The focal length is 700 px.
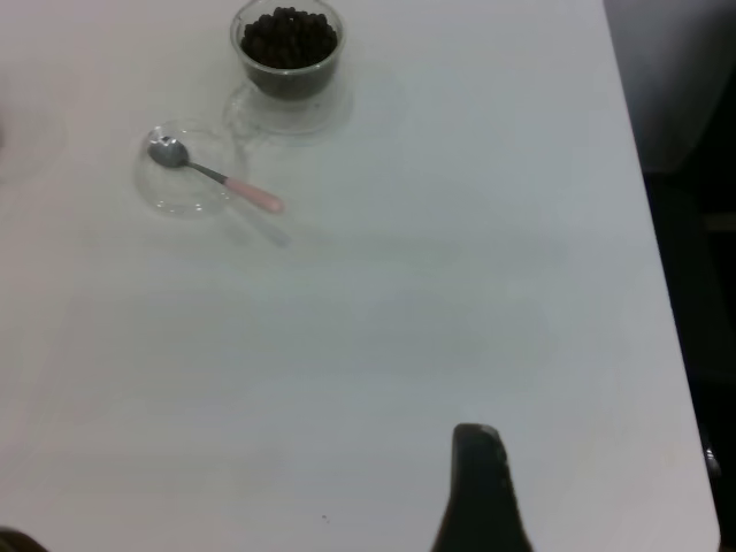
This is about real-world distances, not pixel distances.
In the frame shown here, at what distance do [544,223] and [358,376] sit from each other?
0.630 ft

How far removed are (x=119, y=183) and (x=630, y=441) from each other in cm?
41.3

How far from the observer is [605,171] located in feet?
1.863

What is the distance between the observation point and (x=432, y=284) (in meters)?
0.512

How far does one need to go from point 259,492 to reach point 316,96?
0.327 m

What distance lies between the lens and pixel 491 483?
0.332ft

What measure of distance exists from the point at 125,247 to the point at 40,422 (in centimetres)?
13.5

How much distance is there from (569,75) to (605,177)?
110mm

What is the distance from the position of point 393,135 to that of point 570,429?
27.0 cm

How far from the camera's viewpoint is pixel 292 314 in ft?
1.626

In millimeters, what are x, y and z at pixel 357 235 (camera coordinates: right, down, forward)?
(-4, -36, 530)

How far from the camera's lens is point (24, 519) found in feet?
1.390

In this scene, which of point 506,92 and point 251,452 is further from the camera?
point 506,92

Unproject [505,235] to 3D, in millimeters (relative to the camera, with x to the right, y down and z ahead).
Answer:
(109, -36, 535)

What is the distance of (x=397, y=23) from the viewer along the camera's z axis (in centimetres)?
63.7

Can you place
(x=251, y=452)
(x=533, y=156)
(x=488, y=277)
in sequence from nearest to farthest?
(x=251, y=452) → (x=488, y=277) → (x=533, y=156)

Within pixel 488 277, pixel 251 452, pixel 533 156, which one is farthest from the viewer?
pixel 533 156

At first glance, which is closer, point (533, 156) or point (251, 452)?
point (251, 452)

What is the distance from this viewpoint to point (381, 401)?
0.469 meters

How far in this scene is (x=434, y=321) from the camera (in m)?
0.498

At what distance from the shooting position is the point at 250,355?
480mm

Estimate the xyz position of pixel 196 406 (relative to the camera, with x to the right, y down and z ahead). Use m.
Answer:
(-0.109, 0.082, 0.461)

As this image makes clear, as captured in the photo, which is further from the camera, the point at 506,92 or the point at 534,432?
the point at 506,92
